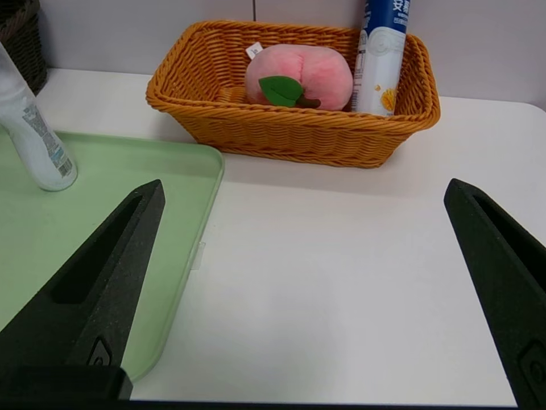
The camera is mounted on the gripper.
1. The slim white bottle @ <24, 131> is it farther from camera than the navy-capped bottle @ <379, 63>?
No.
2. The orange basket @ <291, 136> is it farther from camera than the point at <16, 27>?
No.
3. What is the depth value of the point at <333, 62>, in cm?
39.6 centimeters.
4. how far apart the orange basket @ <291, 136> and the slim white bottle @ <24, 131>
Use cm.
25.3 centimeters.
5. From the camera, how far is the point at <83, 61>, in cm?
56.4 centimeters.
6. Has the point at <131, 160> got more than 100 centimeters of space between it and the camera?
No.
